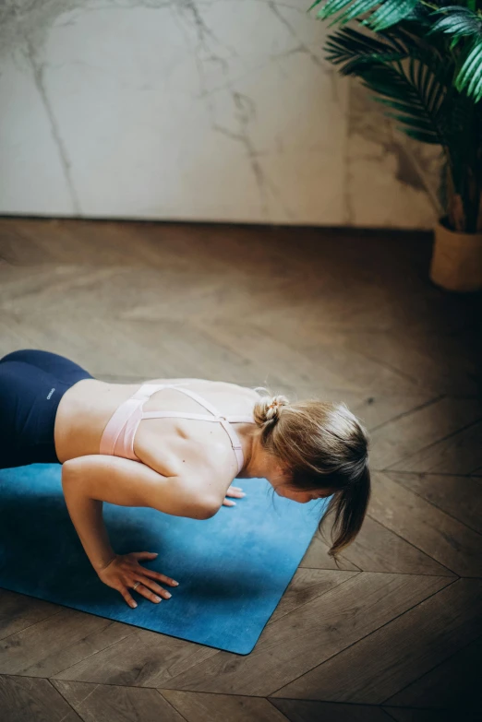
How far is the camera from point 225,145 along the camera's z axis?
291 centimetres

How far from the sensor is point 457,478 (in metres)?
1.82

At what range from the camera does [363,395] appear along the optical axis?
2121mm

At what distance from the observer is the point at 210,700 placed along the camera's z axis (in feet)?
4.39

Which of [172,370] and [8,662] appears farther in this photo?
[172,370]

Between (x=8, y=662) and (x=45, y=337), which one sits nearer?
(x=8, y=662)

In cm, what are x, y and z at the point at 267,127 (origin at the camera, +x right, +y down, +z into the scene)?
(10, -87, 285)

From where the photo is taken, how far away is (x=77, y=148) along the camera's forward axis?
9.82ft

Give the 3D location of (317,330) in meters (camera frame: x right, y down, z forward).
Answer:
(0.24, -0.10, 2.42)

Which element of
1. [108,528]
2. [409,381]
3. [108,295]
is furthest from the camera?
[108,295]

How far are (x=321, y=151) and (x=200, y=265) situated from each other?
2.06 ft

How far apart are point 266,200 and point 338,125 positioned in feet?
1.30

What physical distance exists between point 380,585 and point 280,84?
190 cm

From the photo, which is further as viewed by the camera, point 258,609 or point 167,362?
point 167,362

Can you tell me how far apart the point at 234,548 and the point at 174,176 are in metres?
1.77

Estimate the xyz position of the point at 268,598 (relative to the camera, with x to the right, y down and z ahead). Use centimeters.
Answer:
(5, 48, 154)

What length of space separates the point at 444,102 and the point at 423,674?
1.59 meters

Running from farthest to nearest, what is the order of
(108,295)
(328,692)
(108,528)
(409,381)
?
(108,295) → (409,381) → (108,528) → (328,692)

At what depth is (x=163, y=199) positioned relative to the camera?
3059 mm

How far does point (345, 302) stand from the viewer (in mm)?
2559

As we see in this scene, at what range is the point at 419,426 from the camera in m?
2.00

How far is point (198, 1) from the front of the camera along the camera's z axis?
2.70 m

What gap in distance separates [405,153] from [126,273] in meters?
1.11
